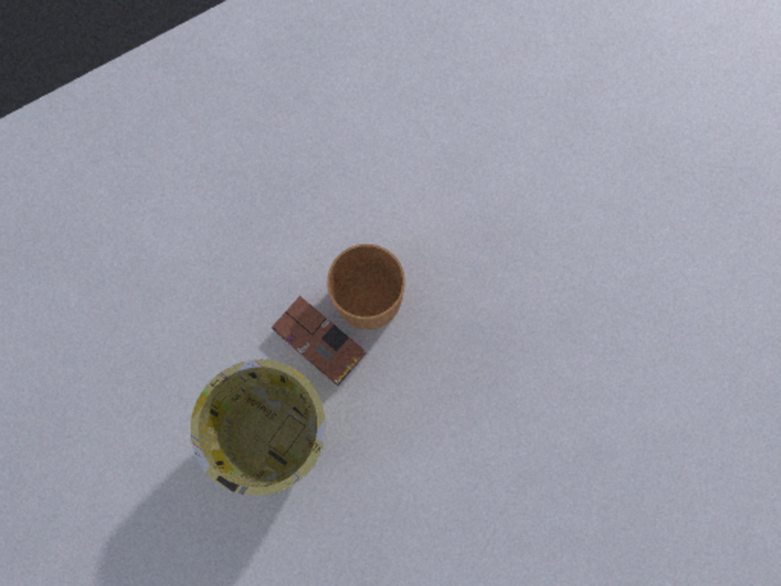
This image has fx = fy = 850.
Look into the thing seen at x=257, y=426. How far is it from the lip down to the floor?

60 millimeters.

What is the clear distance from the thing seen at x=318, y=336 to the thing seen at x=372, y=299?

7 millimeters.

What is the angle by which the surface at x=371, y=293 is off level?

0°.

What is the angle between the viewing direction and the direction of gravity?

15°.

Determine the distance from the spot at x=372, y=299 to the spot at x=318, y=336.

43 millimeters.

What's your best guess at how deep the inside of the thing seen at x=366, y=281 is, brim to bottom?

33 millimeters.

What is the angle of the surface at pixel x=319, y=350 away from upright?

90°.

